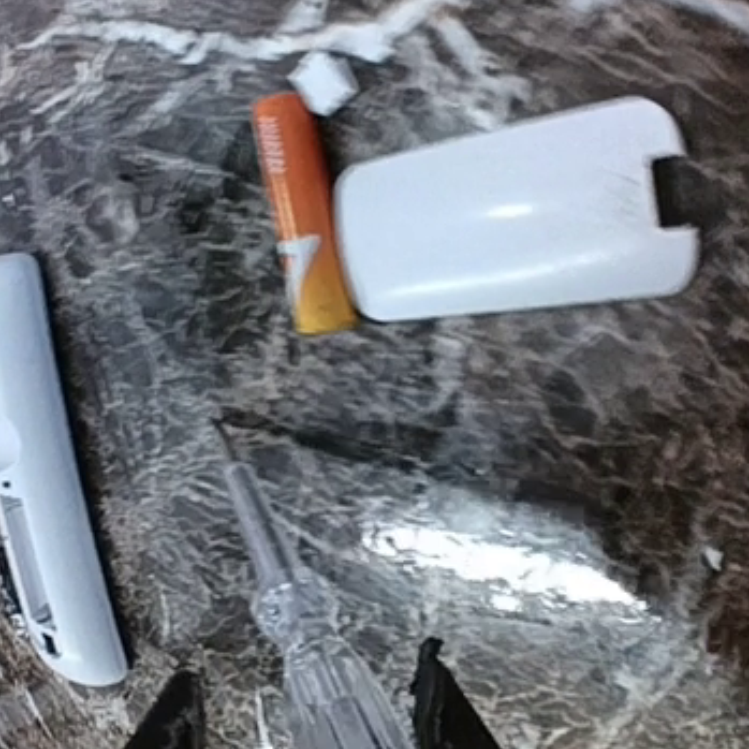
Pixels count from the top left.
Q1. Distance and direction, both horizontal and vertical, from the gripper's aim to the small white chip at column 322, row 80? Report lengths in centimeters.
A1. 0.2 to the right; 7.3 up

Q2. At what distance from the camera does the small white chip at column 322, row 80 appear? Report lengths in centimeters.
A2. 12.4

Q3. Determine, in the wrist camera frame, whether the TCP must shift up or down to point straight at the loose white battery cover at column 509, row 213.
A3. up

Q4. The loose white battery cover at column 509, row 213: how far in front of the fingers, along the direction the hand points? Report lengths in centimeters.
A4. 4.1

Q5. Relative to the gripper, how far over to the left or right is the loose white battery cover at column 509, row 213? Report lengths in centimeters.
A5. 3.0 to the right

